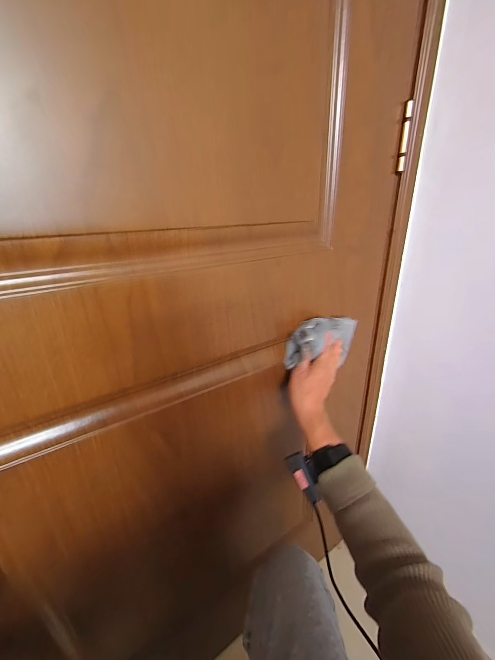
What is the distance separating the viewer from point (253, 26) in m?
0.311

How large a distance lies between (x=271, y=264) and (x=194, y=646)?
37.69 inches

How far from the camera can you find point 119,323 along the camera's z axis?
1.017 ft

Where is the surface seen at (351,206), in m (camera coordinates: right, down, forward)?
(0.176, -0.208, 0.462)

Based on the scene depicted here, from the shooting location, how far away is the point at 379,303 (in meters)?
0.595

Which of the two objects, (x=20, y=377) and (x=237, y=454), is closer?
(x=20, y=377)

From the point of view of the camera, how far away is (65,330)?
28.5cm

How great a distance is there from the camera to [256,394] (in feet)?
1.545

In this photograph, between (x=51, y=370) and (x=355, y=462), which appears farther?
(x=355, y=462)

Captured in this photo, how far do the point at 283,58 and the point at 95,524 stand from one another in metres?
0.646

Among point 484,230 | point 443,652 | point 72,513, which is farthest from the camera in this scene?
point 484,230

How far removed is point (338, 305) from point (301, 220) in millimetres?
189

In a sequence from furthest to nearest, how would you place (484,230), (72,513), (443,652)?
(484,230) > (72,513) > (443,652)

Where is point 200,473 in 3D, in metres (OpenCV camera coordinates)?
(-0.080, 0.242, 0.462)

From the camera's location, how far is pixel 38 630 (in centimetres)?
38.8

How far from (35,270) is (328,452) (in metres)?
0.415

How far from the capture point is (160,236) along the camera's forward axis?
0.312m

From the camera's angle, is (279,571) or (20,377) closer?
(20,377)

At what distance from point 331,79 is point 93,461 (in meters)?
0.601

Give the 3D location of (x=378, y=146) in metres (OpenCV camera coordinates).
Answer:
(0.223, -0.312, 0.464)

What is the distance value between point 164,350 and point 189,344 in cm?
3.3

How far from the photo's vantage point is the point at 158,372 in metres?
0.360

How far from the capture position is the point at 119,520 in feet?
1.304
